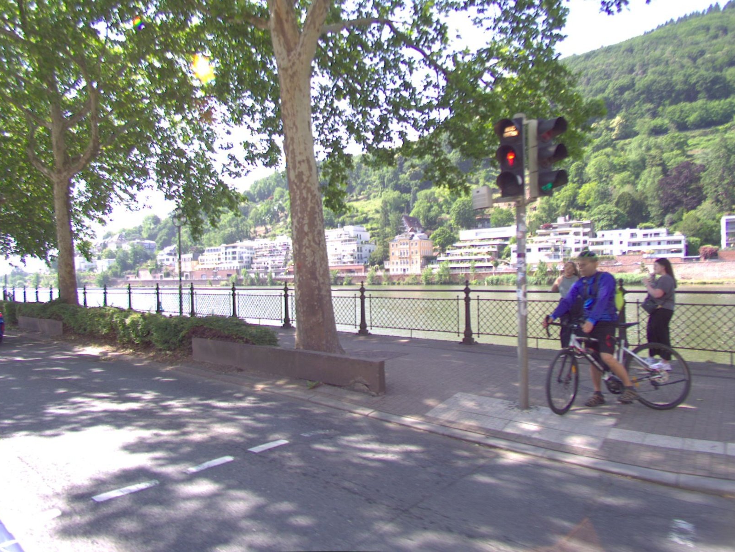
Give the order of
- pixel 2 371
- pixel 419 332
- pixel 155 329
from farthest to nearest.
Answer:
pixel 419 332 → pixel 155 329 → pixel 2 371

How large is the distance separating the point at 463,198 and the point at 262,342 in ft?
20.9

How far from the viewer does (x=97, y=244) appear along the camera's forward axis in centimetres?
3532

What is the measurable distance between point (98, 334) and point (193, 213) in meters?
8.85

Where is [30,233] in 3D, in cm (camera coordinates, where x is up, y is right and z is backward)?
(297, -2417, -3126)

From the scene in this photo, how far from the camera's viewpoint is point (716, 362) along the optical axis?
24.8ft

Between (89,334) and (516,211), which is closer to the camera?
(516,211)

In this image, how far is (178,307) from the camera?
54.8 feet

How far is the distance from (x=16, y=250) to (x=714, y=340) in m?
40.4

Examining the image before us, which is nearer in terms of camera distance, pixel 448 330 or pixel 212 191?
pixel 448 330

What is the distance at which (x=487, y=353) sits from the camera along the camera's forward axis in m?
8.88

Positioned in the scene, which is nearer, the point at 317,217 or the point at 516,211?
the point at 516,211

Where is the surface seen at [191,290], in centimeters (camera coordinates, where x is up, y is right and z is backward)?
(-49, -627, -1593)

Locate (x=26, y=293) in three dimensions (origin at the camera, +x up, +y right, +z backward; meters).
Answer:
(-1.13, -22.06, -28.15)

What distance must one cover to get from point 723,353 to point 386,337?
620cm

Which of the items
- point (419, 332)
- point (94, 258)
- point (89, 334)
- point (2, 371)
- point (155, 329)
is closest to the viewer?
point (2, 371)

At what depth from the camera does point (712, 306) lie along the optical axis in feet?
24.1

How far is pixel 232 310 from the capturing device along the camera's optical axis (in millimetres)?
14370

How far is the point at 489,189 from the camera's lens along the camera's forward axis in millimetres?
5163

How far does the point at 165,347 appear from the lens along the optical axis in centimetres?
930

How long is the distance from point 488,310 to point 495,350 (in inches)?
31.3

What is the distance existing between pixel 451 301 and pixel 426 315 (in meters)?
0.67

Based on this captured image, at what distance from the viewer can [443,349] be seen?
9338 mm
